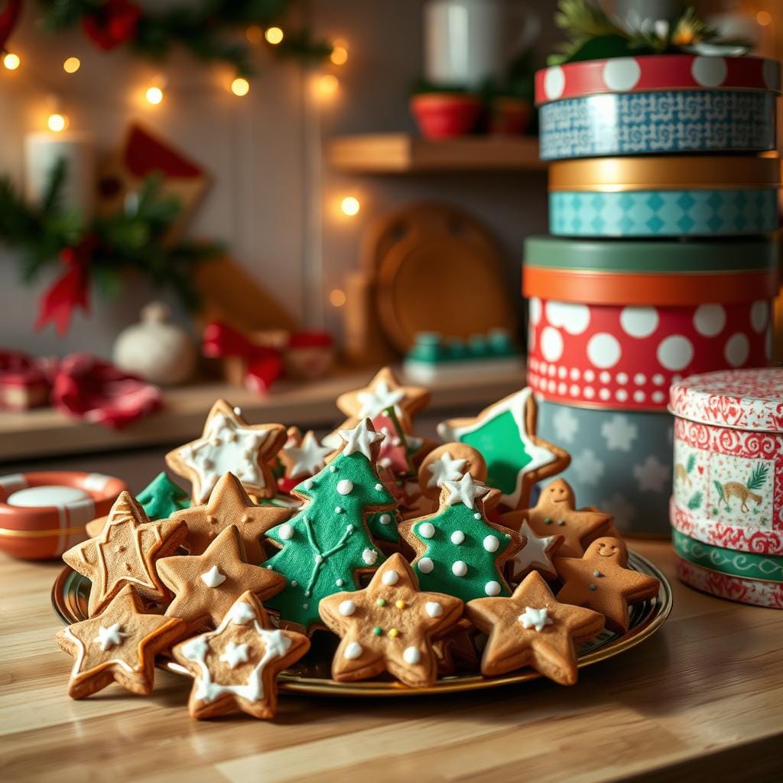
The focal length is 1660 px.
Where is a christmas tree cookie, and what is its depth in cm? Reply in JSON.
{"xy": [329, 528], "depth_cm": 88.2}
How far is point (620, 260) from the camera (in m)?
1.111
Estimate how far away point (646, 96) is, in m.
1.092
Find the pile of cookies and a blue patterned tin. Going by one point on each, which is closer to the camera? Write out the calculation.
Pile of cookies: at (348, 556), depth ≈ 87.5 cm
Blue patterned tin: at (658, 122), depth ≈ 109.5 cm
Comparison: 87.5 < 109.5
Answer: pile of cookies
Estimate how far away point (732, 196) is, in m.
1.110
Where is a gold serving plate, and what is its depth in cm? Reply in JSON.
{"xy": [456, 683], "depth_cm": 83.1}
